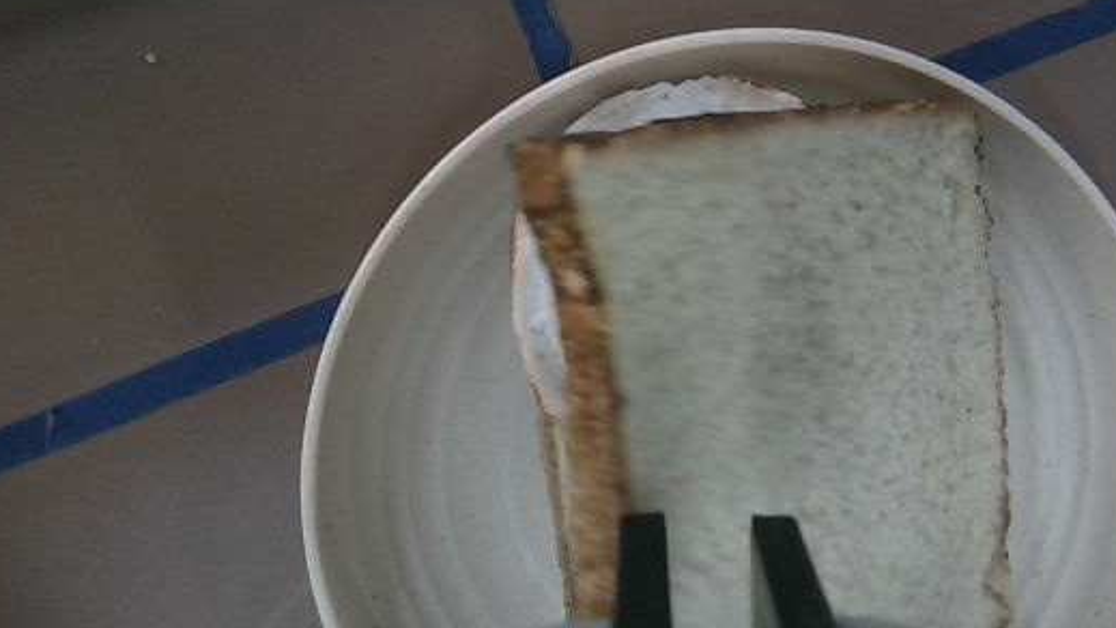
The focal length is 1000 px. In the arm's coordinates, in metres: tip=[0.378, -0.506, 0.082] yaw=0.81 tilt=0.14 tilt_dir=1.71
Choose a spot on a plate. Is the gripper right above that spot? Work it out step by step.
Plate: pixel (431, 560)
Spot straight below the gripper: (680, 513)
Offset right in the picture: about -0.053 m
Offset up in the picture: about -0.020 m
Picture right, in the arm's axes = (cos(yaw), sin(yaw)) = (cos(0.81), sin(0.81)) = (0.689, 0.724)
Picture up, in the arm's axes = (-sin(yaw), cos(yaw)) = (-0.724, 0.689)
Move = offset right * picture right + offset up * picture up = -0.053 * (0.689, 0.724) + (-0.020) * (-0.724, 0.689) = (-0.022, -0.052) m
Target = tip + move = (0.378, -0.506) + (-0.022, -0.052) = (0.356, -0.558) m
Distance to move = sqrt((-0.022)^2 + (-0.052)^2) = 0.056 m
Lined up (within 0.02 m)? 0.056 >= 0.02, so no
